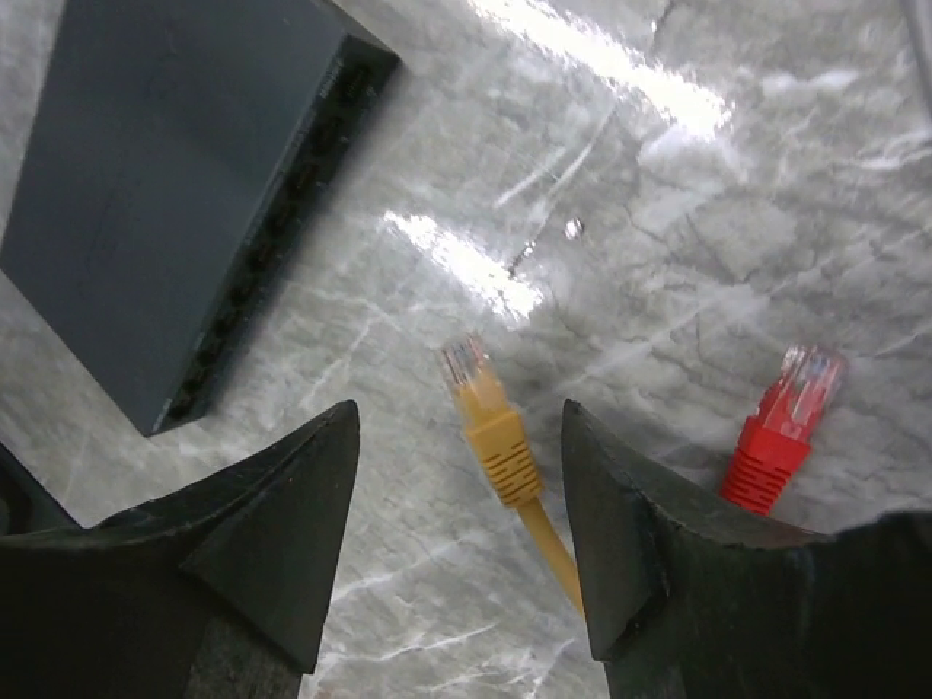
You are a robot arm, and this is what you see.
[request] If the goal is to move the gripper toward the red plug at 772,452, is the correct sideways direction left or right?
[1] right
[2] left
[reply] 1
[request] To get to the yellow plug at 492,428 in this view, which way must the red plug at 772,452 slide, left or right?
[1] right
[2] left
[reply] 2
